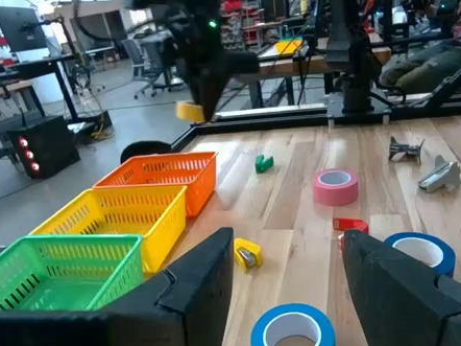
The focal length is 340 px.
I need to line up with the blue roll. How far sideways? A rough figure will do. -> About 2 centimetres right, I think.
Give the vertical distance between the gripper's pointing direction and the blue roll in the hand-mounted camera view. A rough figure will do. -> Estimate: 14 centimetres down.
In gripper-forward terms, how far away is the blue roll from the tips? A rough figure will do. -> 11 centimetres or so.
